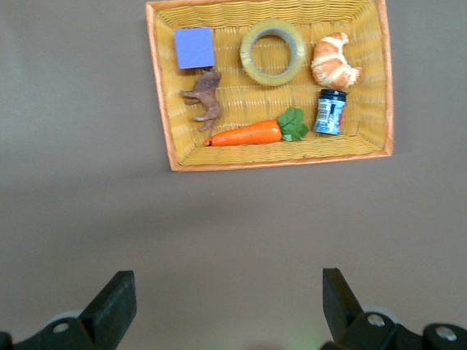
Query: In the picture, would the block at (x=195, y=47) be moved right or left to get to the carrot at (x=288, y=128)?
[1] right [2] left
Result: [1]
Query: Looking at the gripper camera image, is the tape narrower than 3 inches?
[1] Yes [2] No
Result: [2]
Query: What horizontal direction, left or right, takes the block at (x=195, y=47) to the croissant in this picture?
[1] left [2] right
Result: [2]
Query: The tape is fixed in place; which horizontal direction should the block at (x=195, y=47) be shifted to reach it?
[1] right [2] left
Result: [1]
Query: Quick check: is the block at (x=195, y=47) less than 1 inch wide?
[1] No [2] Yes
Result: [1]
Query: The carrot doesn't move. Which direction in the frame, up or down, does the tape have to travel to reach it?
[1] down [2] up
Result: [1]
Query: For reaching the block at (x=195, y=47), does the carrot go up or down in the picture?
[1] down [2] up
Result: [2]
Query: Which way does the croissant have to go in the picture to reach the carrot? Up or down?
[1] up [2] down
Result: [2]
